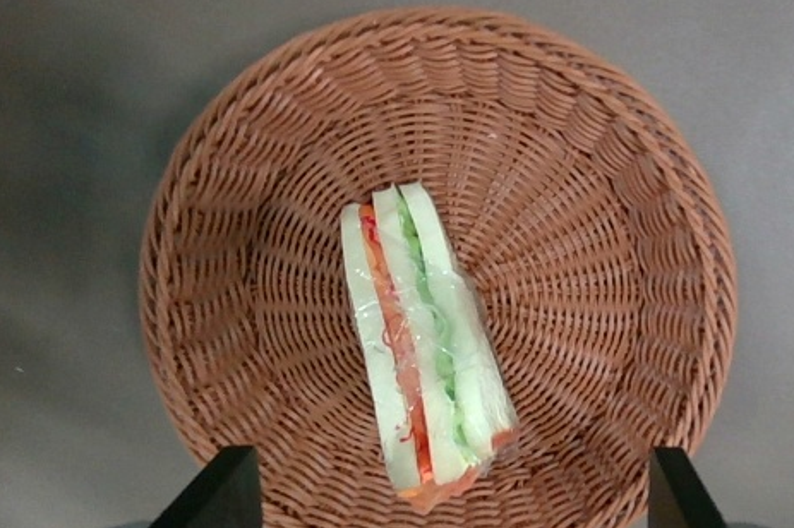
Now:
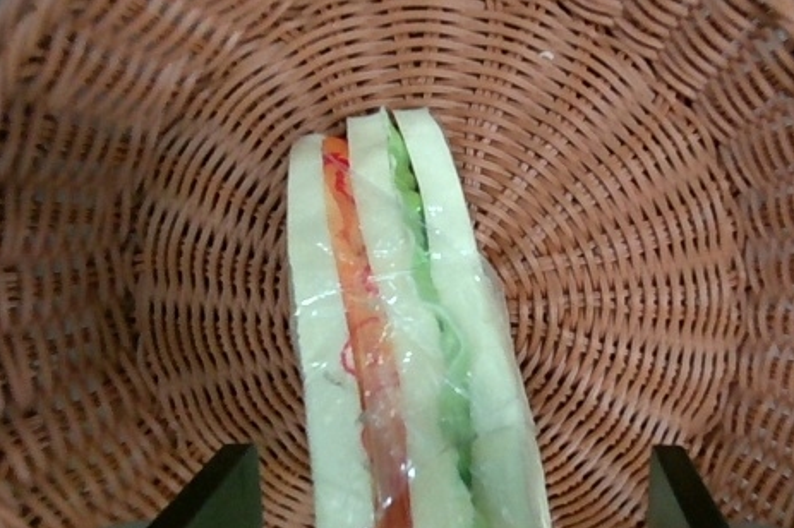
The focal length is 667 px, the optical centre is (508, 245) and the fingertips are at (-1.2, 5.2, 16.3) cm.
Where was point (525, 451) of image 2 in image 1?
[482, 378]
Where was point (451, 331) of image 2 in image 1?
[439, 318]
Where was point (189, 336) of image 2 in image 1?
[290, 332]
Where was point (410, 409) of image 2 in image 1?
[420, 362]
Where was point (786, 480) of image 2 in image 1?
[667, 389]
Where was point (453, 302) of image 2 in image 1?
[441, 301]
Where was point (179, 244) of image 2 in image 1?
[278, 276]
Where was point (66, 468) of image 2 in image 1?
[230, 416]
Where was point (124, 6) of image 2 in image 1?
[236, 144]
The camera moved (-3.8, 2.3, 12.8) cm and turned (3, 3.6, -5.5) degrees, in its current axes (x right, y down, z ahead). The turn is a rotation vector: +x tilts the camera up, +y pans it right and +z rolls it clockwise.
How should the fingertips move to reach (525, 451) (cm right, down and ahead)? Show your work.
Match in image 1: (482, 378)
Lens distortion: small
Corrected for the turn = (482, 378) rotated by (-3, -3.6, 5.5) degrees = (425, 410)
Disparity in x = 425 − 525 = -100 px
Pixels from centre = 425 − 508 = -83 px
Depth = (focal length × move right − pixels from centre × move ahead) ÷ disparity = (667 × (-3.8) − (-83) × 12.8) ÷ (-100) = (-2534.6 − (-1062.4)) ÷ (-100) = -1472.2 ÷ (-100) = 14.7 cm
Right of the camera = (x − centre x) × depth ÷ focal length = (525 − 508) × 14.7 ÷ 667 = 0.4 cm
Down from the camera = (y − centre y) × depth ÷ focal length = (451 − 245) × 14.7 ÷ 667 = 4.5 cm
Offset = (right, down, depth) − fingertips = (0.4, 4.5, 14.7) − (-1.2, 5.2, 16.3) = (1.6, -0.7, -1.6) cm
If I closed now, would that point be between the fingertips? yes
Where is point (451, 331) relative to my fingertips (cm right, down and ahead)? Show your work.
Match in image 1: (439, 318)
Lens distortion: small
Corrected for the turn = (439, 318) rotated by (-3, -3.6, 5.5) degrees = (387, 345)
Disparity in x = 387 − 451 = -64 px
Pixels from centre = 387 − 508 = -121 px
Depth = (focal length × move right − pixels from centre × move ahead) ÷ disparity = (667 × (-3.8) − (-121) × 12.8) ÷ (-64) = (-2534.6 − (-1548.8)) ÷ (-64) = -985.8 ÷ (-64) = 15.4 cm
Right of the camera = (x − centre x) × depth ÷ focal length = (451 − 508) × 15.4 ÷ 667 = -1.3 cm
Down from the camera = (y − centre y) × depth ÷ focal length = (331 − 245) × 15.4 ÷ 667 = 2.0 cm
Offset = (right, down, depth) − fingertips = (-1.3, 2.0, 15.4) − (-1.2, 5.2, 16.3) = (-0.1, -3.2, -0.9) cm
If I closed now, would that point be between the fingertips? no
